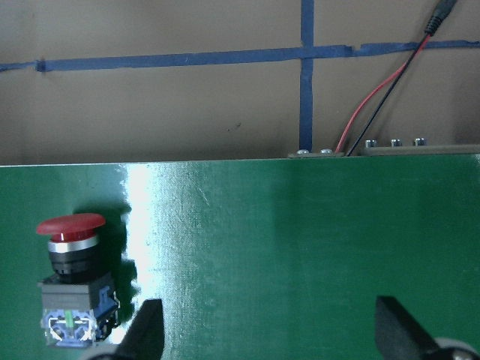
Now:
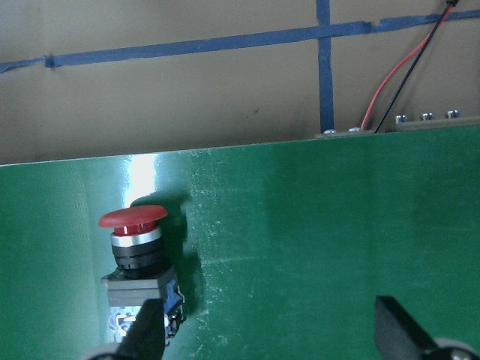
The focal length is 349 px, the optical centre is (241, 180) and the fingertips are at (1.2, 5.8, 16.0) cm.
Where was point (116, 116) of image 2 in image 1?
[102, 123]
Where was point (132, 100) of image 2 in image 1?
[119, 108]
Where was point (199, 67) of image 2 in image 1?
[185, 80]
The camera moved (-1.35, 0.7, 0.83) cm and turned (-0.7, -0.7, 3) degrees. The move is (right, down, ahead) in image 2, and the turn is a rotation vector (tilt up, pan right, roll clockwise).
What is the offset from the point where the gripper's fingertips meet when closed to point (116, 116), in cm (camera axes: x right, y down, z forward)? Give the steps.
Match in image 1: (102, 123)
Lens distortion: small
Corrected for the turn = (102, 123) rotated by (0.7, 0.7, -3) degrees = (104, 126)
Disparity in x = 104 - 116 = -12 px
Pixels from centre = 104 - 241 = -137 px
Depth = (focal length · move right - pixels from centre · move ahead) / disparity = (349 · (-1.35) - (-137) · 0.83) / (-12) = (-471.15 - (-113.71)) / (-12) = -357.44 / (-12) = 29.8 cm
Right of the camera = (x - centre x) · depth / focal length = (116 - 241) · 29.8 / 349 = -10.7 cm
Down from the camera = (y - centre y) · depth / focal length = (116 - 180) · 29.8 / 349 = -5.5 cm
From the fingertips = (right, down, depth) - fingertips = (-10.7, -5.5, 29.8) - (1.2, 5.8, 16.0) = (-11.9, -11.3, 13.8) cm
Is that point where the fingertips would close? no
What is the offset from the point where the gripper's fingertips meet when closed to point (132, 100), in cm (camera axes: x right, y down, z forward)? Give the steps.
Match in image 1: (119, 108)
Lens distortion: small
Corrected for the turn = (119, 108) rotated by (0.7, 0.7, -3) degrees = (120, 110)
Disparity in x = 120 - 132 = -12 px
Pixels from centre = 120 - 241 = -121 px
Depth = (focal length · move right - pixels from centre · move ahead) / disparity = (349 · (-1.35) - (-121) · 0.83) / (-12) = (-471.15 - (-100.43)) / (-12) = -370.72 / (-12) = 30.9 cm
Right of the camera = (x - centre x) · depth / focal length = (132 - 241) · 30.9 / 349 = -9.7 cm
Down from the camera = (y - centre y) · depth / focal length = (100 - 180) · 30.9 / 349 = -7.1 cm
From the fingertips = (right, down, depth) - fingertips = (-9.7, -7.1, 30.9) - (1.2, 5.8, 16.0) = (-10.9, -12.9, 14.9) cm
Is that point where the fingertips would close? no
